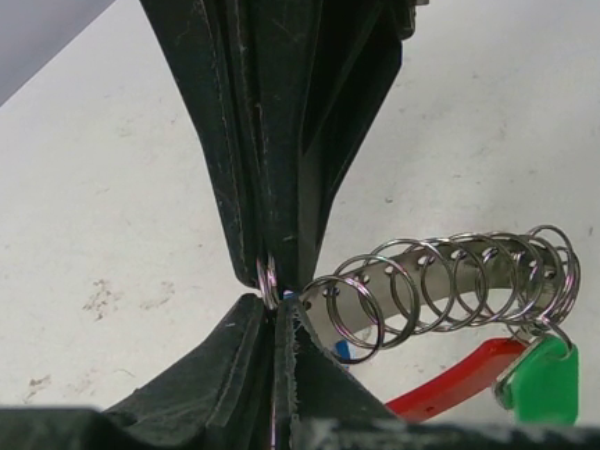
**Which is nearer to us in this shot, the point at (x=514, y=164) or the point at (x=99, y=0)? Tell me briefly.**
Pretty sure it's the point at (x=514, y=164).

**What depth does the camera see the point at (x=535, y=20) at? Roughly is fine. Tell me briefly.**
It's roughly 48 cm from the lens.

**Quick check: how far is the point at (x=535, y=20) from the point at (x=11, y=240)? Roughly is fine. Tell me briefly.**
Straight line: 46 cm.

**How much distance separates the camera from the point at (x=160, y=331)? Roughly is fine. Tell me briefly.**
37 cm, roughly.

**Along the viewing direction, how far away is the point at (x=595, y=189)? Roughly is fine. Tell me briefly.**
34 cm from the camera.

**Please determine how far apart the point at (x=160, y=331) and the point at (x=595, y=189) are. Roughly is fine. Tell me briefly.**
About 27 cm.

